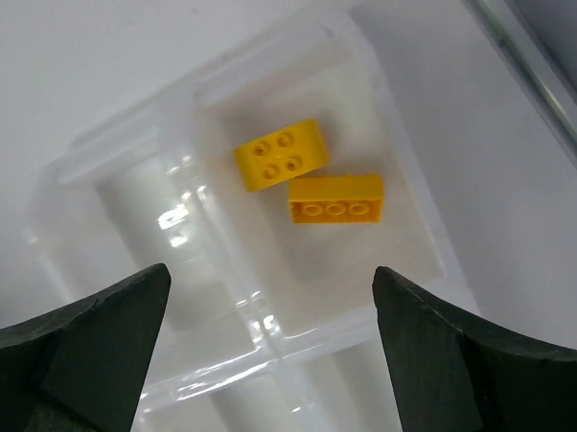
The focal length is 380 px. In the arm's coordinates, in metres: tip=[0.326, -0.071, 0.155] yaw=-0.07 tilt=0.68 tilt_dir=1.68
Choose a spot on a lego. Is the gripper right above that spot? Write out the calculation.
Lego: at (292, 150)
Spot straight below the gripper: (300, 218)
Offset right in the image ≈ -0.004 m
Offset up in the image ≈ 0.047 m
Image right, in the arm's axes = (cos(yaw), sin(yaw)) = (cos(-0.07), sin(-0.07)) = (0.998, -0.070)
Image up, in the arm's axes = (-sin(yaw), cos(yaw)) = (0.070, 0.998)
Move = offset right × image right + offset up × image up = -0.004 × (0.998, -0.070) + 0.047 × (0.070, 0.998) = (-0.001, 0.047) m
Target = tip + move = (0.326, -0.071) + (-0.001, 0.047) = (0.325, -0.024) m
Length of the move = √((-0.001)² + 0.047²) = 0.047 m
Lined up (within 0.02 m)? 0.047 ≥ 0.02, so no
